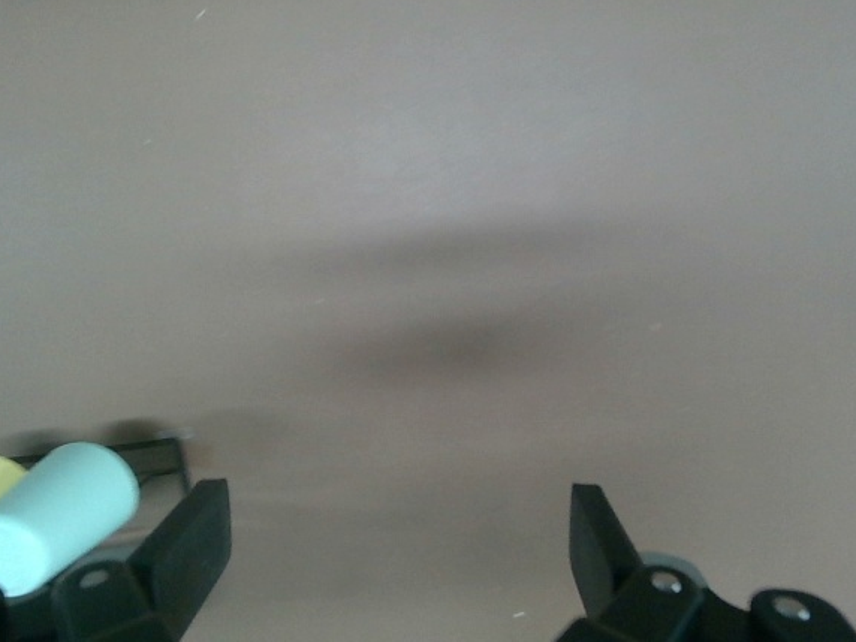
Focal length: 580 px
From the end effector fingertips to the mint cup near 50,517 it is 33.7 cm.
